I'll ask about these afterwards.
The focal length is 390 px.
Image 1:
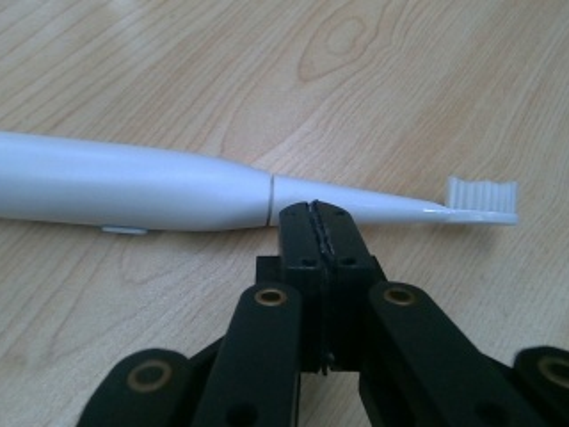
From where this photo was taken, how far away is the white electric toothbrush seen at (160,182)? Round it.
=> roughly 11 centimeters
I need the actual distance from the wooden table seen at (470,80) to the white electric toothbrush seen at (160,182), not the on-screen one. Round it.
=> roughly 14 centimeters
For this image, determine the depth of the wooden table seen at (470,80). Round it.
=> roughly 16 centimeters
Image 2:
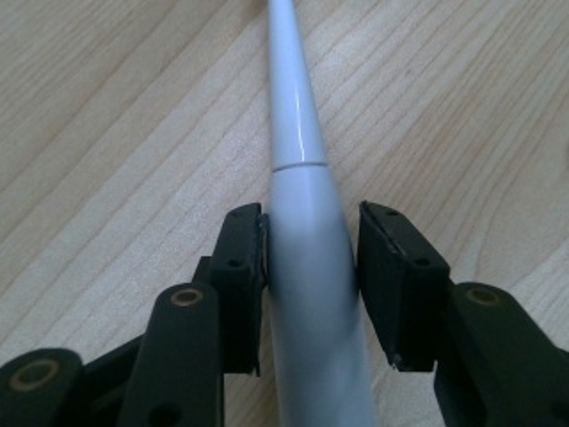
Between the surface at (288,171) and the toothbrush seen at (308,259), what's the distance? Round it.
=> roughly 2 centimeters
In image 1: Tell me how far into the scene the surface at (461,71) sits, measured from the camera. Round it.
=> roughly 17 centimeters
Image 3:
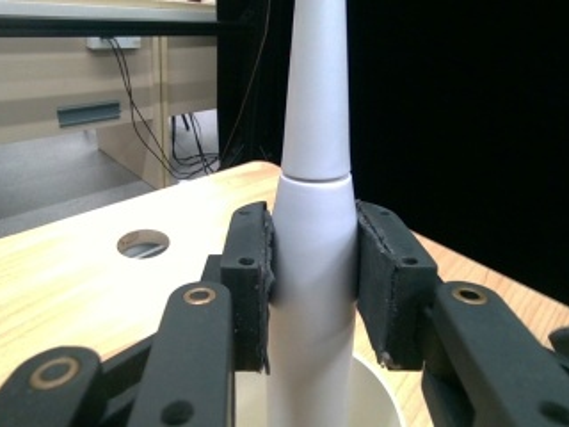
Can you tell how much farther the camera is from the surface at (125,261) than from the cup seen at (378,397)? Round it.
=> roughly 19 centimeters
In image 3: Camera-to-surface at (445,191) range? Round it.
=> roughly 92 centimeters
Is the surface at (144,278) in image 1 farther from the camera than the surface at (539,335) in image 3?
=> no
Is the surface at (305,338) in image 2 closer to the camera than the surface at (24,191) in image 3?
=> yes
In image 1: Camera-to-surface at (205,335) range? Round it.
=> roughly 11 centimeters
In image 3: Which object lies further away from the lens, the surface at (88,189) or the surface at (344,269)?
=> the surface at (88,189)
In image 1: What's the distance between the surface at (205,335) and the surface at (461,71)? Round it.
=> roughly 15 centimeters
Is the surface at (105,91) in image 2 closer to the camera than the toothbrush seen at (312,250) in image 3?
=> no
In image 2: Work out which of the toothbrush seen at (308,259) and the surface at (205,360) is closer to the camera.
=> the surface at (205,360)
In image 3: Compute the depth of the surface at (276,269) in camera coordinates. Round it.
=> roughly 10 centimeters
